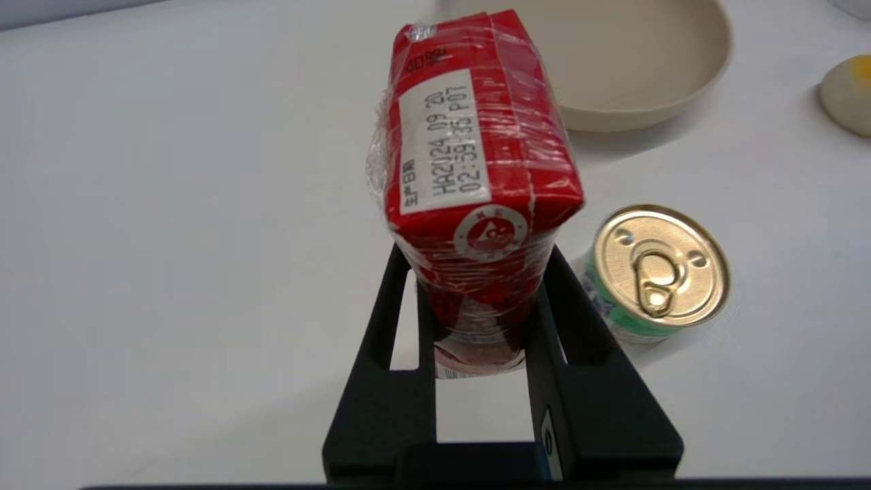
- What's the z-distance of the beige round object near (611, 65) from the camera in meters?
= 0.336
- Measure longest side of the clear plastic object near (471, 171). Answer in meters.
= 0.062
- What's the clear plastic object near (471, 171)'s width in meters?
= 0.029
